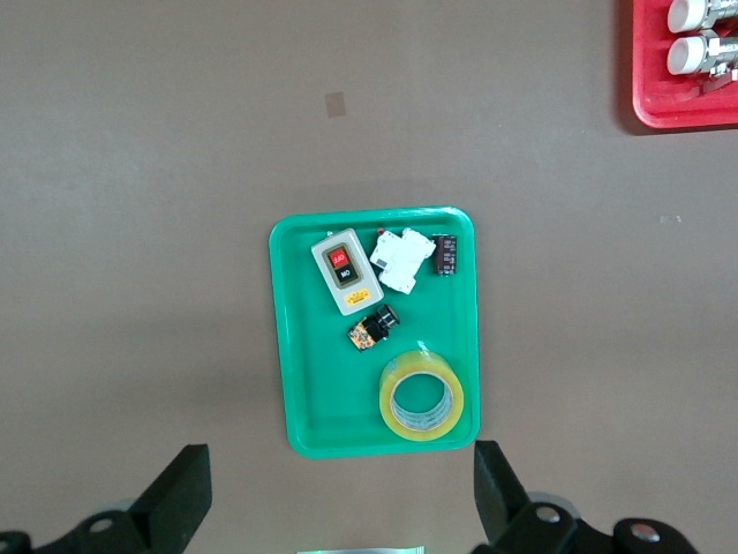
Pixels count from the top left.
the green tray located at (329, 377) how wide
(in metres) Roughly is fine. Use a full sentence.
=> To fit around the green tray located at (329, 377), the fingers should spread 0.27 m.
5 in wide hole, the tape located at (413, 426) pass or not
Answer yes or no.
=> Yes.
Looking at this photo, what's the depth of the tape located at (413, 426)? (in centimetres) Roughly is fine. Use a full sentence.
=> Along the camera's viewing axis, the tape located at (413, 426) is 60 cm out.
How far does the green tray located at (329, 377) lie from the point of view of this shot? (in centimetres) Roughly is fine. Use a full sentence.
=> The distance from the camera to the green tray located at (329, 377) is 63 cm.
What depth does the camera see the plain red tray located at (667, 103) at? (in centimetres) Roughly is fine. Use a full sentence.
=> The plain red tray located at (667, 103) lies at roughly 58 cm from the camera.
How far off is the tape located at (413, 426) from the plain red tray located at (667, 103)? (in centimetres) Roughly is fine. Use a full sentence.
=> The actual distance between the plain red tray located at (667, 103) and the tape located at (413, 426) is close to 54 cm.
